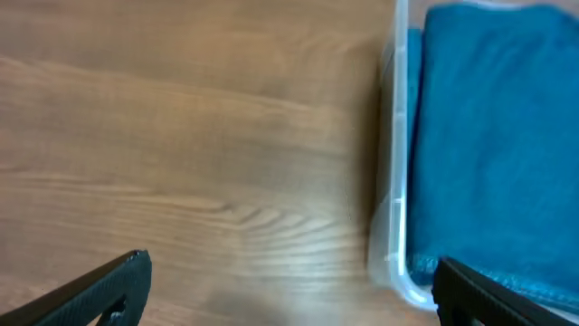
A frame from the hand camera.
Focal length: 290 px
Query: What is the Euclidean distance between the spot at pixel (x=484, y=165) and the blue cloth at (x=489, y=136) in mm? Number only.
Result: 31
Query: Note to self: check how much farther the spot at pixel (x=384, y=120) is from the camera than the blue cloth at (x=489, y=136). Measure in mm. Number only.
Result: 128
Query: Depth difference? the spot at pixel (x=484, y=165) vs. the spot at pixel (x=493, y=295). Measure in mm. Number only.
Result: 198
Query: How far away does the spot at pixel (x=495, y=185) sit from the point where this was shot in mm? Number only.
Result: 261
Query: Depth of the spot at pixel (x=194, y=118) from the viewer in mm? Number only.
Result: 407
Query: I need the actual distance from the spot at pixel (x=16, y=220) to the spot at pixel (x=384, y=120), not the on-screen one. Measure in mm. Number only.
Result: 473
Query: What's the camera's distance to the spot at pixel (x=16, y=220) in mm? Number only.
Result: 342
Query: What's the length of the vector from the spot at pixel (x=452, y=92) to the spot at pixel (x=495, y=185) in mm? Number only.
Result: 96
